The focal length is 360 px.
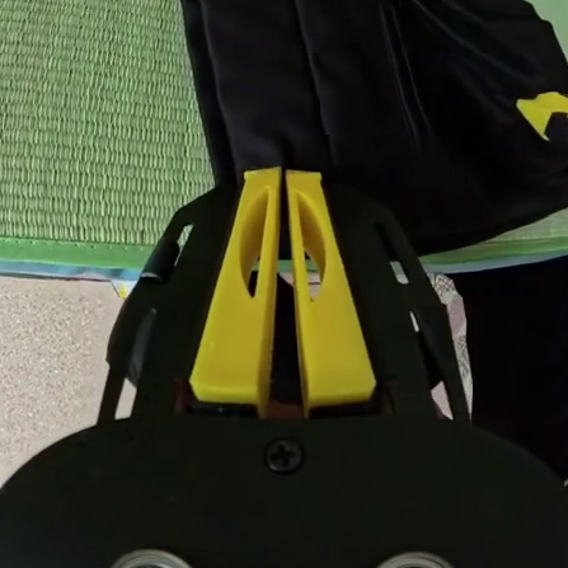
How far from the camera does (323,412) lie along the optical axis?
0.070 metres

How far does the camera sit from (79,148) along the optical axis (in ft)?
0.554

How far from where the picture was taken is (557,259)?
18.02 inches

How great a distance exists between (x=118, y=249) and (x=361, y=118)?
0.563 ft

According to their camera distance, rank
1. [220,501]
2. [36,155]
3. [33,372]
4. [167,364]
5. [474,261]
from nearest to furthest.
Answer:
[220,501]
[167,364]
[36,155]
[474,261]
[33,372]

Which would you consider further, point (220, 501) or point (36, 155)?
point (36, 155)

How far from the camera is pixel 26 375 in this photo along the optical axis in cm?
66.2

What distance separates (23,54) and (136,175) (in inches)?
3.98

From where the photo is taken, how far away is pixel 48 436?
2.337ft

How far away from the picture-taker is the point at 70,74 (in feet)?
0.512

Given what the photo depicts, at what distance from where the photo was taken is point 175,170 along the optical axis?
19.6cm

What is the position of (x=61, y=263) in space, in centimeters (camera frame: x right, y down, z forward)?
(-12.3, -0.5, 17.9)

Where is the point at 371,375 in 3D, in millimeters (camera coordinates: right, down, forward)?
(17, 19, 70)

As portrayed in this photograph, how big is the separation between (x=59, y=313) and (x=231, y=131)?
26.01 inches

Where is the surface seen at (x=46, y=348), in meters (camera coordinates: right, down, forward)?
(-0.493, 0.164, 0.669)

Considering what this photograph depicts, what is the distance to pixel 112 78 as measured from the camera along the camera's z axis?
167 mm

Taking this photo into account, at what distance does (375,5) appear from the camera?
213 millimetres

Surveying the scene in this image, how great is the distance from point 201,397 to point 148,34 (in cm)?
20.7

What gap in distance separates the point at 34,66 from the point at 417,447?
234mm

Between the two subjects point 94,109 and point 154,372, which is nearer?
point 154,372

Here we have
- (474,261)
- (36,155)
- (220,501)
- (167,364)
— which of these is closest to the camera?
(220,501)

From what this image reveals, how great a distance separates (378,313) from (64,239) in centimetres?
17.3
